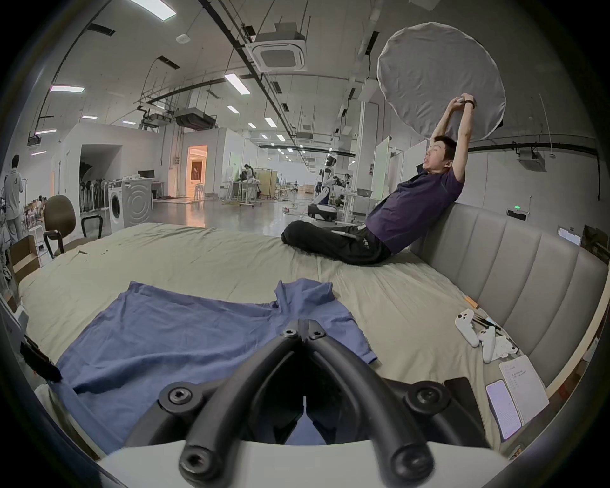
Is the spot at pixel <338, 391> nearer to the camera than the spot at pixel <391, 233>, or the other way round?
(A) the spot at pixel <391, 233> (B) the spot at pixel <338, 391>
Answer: (B) the spot at pixel <338, 391>
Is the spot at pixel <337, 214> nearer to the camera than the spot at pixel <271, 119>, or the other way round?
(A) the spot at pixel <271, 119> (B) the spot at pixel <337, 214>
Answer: (B) the spot at pixel <337, 214>
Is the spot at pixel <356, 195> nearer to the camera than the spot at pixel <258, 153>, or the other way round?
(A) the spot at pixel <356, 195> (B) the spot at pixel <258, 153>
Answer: (A) the spot at pixel <356, 195>
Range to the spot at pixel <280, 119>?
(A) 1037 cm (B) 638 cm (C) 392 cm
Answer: (B) 638 cm
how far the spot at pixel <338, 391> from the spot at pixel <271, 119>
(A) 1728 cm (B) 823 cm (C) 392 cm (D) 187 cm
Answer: (B) 823 cm
